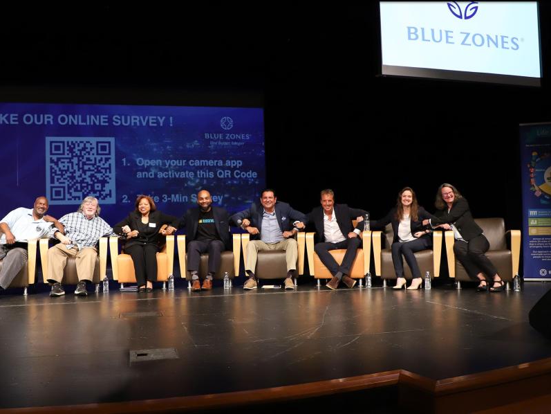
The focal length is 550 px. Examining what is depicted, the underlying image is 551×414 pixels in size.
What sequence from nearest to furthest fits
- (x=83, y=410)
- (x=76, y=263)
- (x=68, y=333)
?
(x=83, y=410), (x=68, y=333), (x=76, y=263)

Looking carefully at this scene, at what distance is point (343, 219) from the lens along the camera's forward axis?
573 centimetres

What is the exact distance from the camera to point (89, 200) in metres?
5.44

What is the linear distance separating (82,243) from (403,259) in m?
3.19

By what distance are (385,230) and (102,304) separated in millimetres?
3023

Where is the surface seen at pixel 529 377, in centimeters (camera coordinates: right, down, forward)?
(92, 62, 203)

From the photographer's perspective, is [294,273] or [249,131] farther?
[249,131]

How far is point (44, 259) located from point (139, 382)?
10.9 ft

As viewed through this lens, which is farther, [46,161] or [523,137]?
[46,161]

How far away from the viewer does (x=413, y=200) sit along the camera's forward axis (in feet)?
18.2

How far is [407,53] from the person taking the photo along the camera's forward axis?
212 inches

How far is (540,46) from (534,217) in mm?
1802

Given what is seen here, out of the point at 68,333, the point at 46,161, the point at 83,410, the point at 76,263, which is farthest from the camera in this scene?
the point at 46,161

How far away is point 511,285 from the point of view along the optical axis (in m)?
5.45

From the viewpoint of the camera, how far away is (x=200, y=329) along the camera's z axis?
3.38 meters

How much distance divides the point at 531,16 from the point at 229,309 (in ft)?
14.3

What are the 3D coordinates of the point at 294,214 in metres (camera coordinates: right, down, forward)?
(0.20, 0.08, 5.78)

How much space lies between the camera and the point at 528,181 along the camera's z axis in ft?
18.6

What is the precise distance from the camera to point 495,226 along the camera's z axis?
550 centimetres

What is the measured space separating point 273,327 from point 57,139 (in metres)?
4.71

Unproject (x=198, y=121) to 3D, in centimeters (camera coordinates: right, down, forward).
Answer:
(-104, -116, 737)

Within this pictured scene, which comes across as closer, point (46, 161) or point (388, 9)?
point (388, 9)

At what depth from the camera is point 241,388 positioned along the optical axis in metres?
2.16
